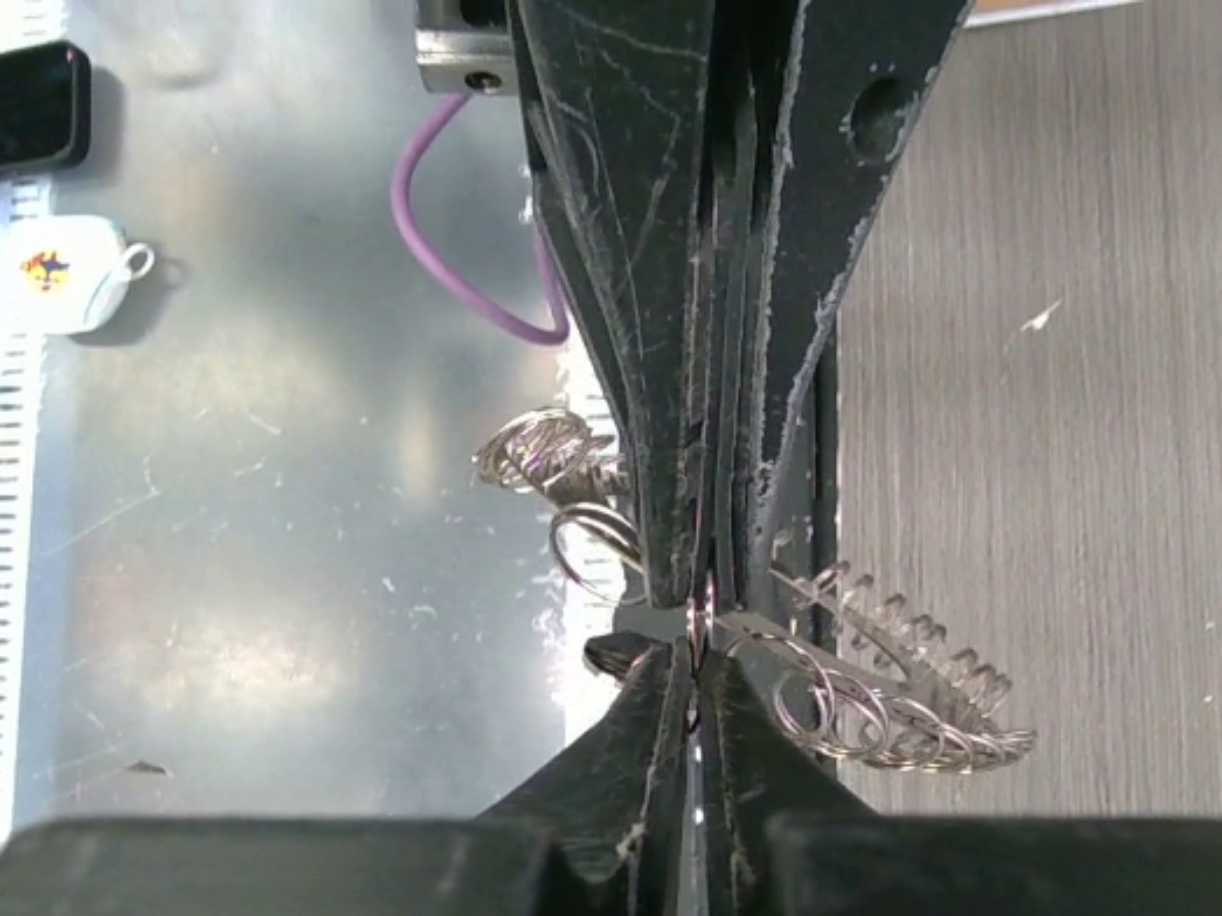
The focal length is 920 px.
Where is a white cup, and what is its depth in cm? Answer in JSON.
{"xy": [87, 276], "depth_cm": 51.1}
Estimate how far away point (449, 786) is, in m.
0.480
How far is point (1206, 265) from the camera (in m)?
0.438
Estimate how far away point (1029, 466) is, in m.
0.445
